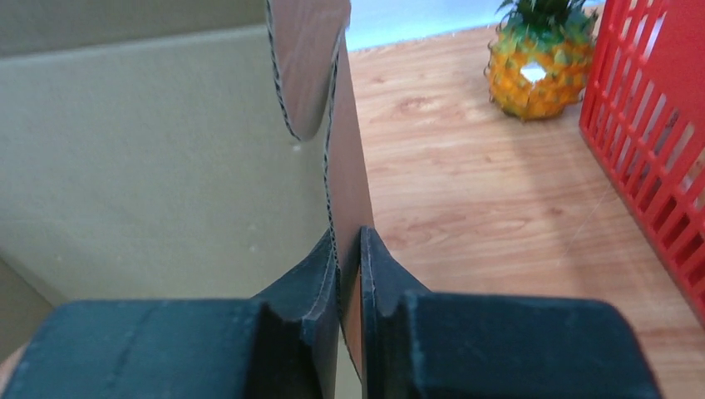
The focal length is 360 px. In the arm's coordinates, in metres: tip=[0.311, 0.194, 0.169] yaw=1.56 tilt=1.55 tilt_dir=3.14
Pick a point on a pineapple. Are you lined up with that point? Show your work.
Pineapple: pixel (542, 49)
Spot straight below the gripper: (384, 350)
Error right in the image ~ 0.169 m
Error up in the image ~ 0.228 m
Image right, in the arm's axes = (cos(yaw), sin(yaw)) = (cos(1.56), sin(1.56)) = (0.011, 1.000)
Image up, in the arm's axes = (-sin(yaw), cos(yaw)) = (-1.000, 0.011)
Move = error right * image right + error up * image up = 0.169 * (0.011, 1.000) + 0.228 * (-1.000, 0.011) = (-0.226, 0.172) m
Target = tip + move = (0.311, 0.194) + (-0.226, 0.172) = (0.085, 0.366) m
Distance to move = sqrt((-0.226)**2 + 0.172**2) = 0.284 m
Lined up (within 0.02 m)? 0.284 >= 0.02, so no
